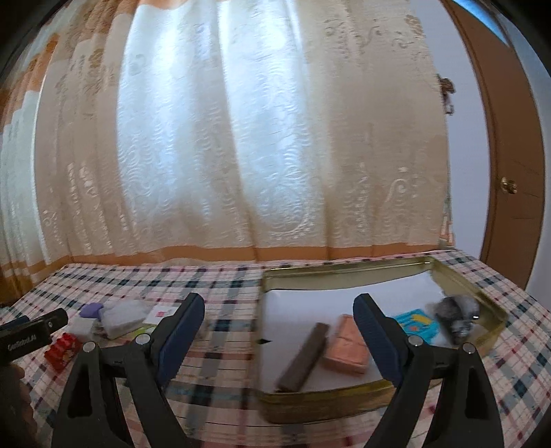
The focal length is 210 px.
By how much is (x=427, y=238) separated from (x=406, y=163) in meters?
0.198

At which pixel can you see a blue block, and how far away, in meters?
(416, 322), 0.178 meters

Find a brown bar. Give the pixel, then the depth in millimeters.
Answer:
(304,356), 164 millimeters

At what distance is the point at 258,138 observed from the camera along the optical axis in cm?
35.3

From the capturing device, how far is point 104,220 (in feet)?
1.280

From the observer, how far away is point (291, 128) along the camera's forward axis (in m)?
0.336

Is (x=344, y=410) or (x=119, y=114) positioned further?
(x=119, y=114)

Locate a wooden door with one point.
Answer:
[510,155]

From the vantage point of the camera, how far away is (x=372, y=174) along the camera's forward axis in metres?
0.370

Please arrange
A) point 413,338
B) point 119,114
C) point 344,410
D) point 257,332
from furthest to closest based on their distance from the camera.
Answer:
point 119,114 > point 257,332 > point 344,410 > point 413,338

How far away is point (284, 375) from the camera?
143 mm

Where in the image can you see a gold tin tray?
(331, 396)

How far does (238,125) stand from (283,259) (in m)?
0.280

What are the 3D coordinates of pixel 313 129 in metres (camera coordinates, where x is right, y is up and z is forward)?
(0.065, 0.195, 0.344)

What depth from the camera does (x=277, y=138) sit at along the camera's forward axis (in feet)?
1.136

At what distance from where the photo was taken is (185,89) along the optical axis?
1.044ft

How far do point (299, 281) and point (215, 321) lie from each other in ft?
0.432

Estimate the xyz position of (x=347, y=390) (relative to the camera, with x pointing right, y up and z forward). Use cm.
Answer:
(4.7, -10.3, 11.0)

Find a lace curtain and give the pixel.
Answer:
(241, 138)

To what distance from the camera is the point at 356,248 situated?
429 mm

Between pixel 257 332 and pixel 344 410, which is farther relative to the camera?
pixel 257 332

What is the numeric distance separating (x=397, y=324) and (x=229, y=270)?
36.6 centimetres

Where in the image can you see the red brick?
[62,349]
